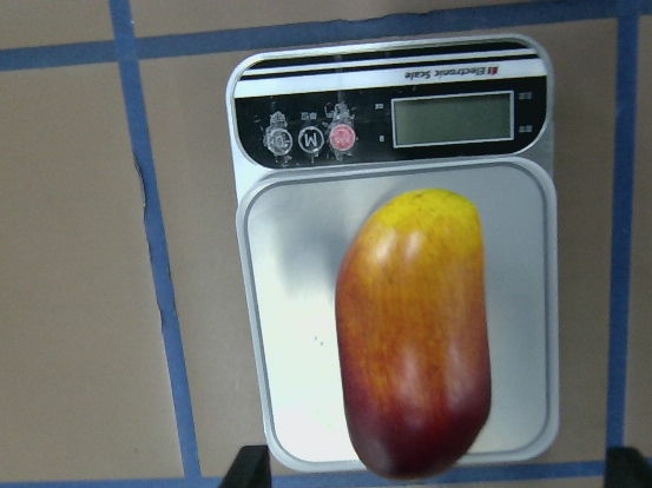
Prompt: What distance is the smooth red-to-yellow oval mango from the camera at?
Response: 19.4 cm

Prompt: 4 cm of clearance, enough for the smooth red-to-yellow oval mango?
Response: no

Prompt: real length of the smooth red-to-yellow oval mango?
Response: 10.9 cm

